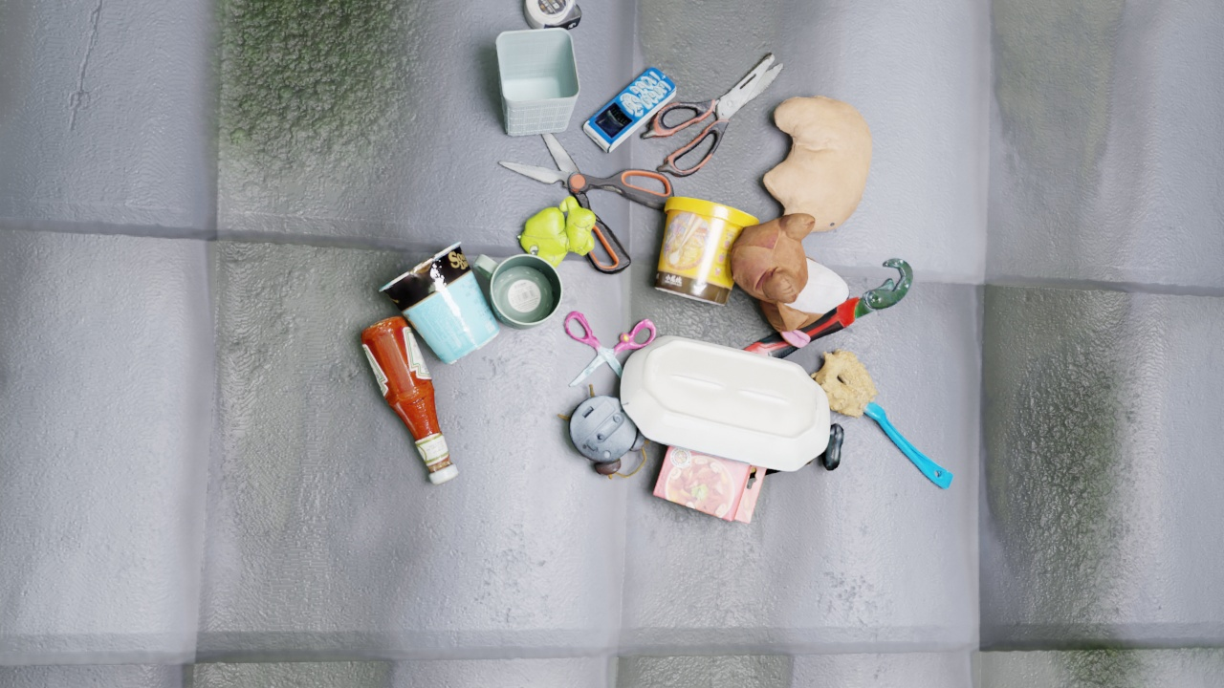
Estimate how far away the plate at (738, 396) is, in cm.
107.2
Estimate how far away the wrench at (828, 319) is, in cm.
116.4
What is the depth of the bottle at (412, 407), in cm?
105.5
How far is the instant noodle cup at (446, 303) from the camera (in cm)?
104.6
